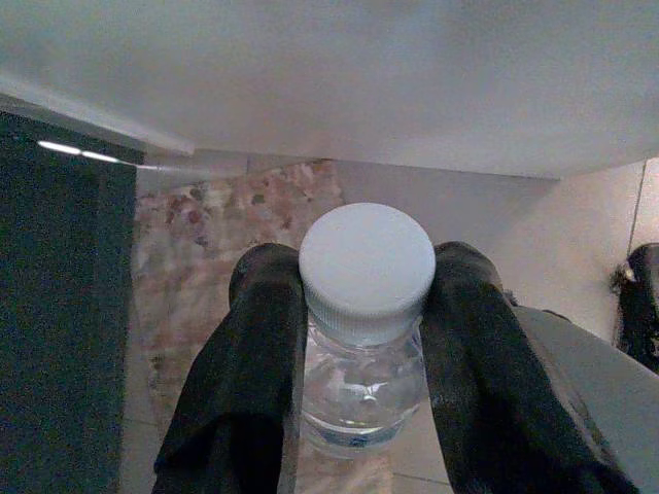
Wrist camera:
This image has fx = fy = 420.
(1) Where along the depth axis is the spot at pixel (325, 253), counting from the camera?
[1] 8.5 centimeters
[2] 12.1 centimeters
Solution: 1
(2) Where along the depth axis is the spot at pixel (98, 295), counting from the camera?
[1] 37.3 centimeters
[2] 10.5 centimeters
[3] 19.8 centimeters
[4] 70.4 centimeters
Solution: 4
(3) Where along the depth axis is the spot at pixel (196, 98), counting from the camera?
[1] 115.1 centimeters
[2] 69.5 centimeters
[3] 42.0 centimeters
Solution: 3
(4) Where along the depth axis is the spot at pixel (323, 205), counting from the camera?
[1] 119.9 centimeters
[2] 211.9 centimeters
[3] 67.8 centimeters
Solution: 3
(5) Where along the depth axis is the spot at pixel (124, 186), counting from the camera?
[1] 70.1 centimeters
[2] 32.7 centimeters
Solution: 1
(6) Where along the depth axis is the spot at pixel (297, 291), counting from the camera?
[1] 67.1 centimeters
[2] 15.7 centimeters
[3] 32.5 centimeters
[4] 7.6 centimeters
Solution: 4
